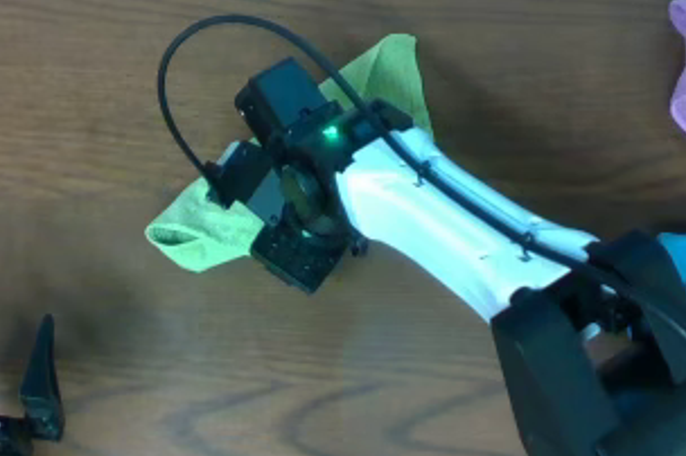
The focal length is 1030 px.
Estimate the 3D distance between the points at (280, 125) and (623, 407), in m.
0.324
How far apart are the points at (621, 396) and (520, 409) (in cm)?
5.0
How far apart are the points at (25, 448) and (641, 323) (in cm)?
41.4
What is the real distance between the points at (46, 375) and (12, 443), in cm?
5.0
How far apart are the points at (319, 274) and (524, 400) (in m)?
0.324
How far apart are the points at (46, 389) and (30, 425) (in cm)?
4.0
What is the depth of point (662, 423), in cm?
50.9
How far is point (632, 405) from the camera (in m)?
0.512
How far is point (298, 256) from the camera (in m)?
0.826
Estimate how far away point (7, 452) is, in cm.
71.1
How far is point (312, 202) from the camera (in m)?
0.668
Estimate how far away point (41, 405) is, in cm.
69.1
